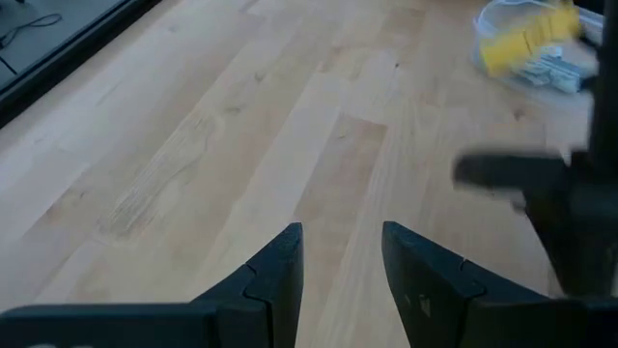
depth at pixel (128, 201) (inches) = 10.2
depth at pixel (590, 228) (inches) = 5.5
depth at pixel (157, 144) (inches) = 11.5
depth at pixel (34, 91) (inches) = 12.8
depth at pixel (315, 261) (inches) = 9.0
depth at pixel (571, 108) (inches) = 12.2
